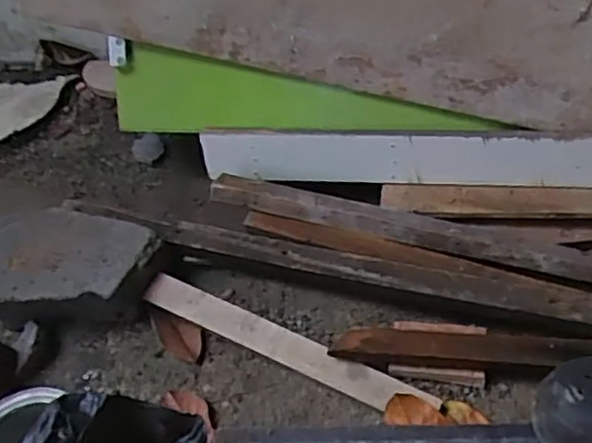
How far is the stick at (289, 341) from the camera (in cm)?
71.1
